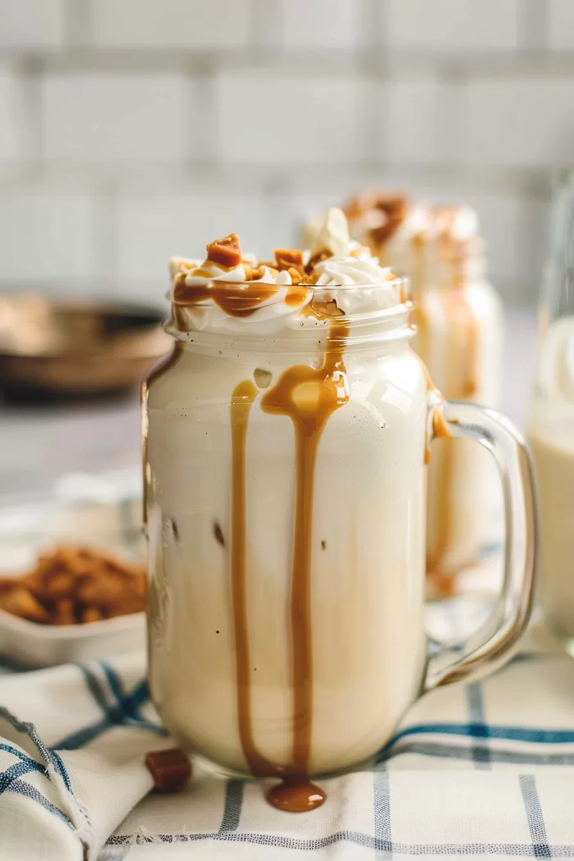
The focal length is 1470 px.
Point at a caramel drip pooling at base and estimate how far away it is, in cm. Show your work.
Pixel: (310, 425)
Opposite edges: (275, 803), (330, 321)
Apparent size = sqrt((330 - 275)^2 + (803 - 321)^2) = 485 px
Actual size ≈ 13.0 cm
Distance = focal length * actual size / apparent size = 1470 * 13.0 / 485 = 39.4 cm
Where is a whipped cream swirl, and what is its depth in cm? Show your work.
Pixel: (288, 293)
Opposite edges: (173, 302), (390, 271)
Apparent size = sqrt((390 - 173)^2 + (302 - 271)^2) = 219 px
Actual size ≈ 5.9 cm
Distance = focal length * actual size / apparent size = 1470 * 5.9 / 219 = 39.6 cm
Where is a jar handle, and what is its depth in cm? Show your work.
Pixel: (514, 548)
Opposite edges: (481, 675), (504, 417)
Apparent size = sqrt((504 - 481)^2 + (675 - 417)^2) = 259 px
Actual size ≈ 7.5 cm
Distance = focal length * actual size / apparent size = 1470 * 7.5 / 259 = 42.6 cm
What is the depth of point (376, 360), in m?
0.41
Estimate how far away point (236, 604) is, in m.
0.40
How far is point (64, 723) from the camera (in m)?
0.44
